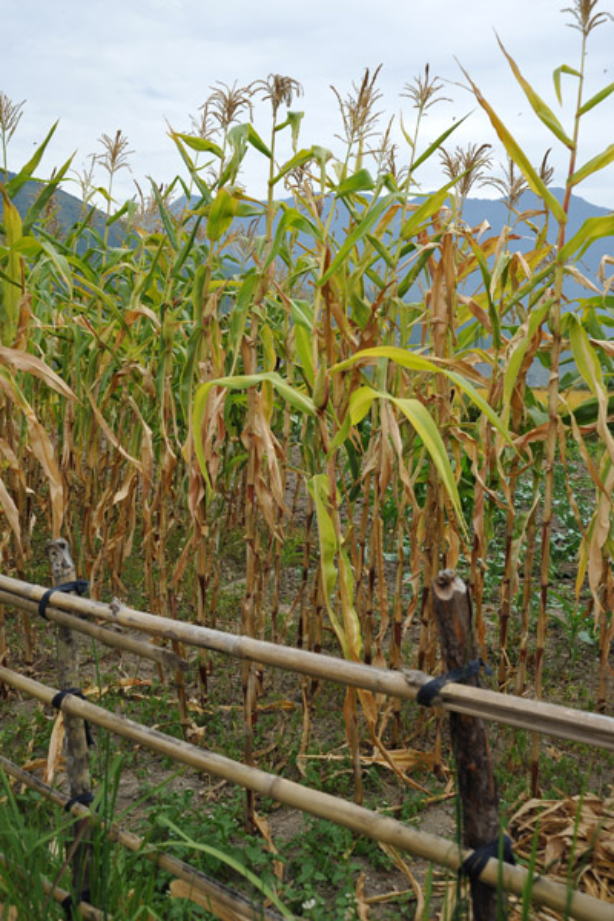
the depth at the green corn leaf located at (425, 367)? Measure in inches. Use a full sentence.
Looking through the camera, the green corn leaf located at (425, 367) is about 114.0 inches away.
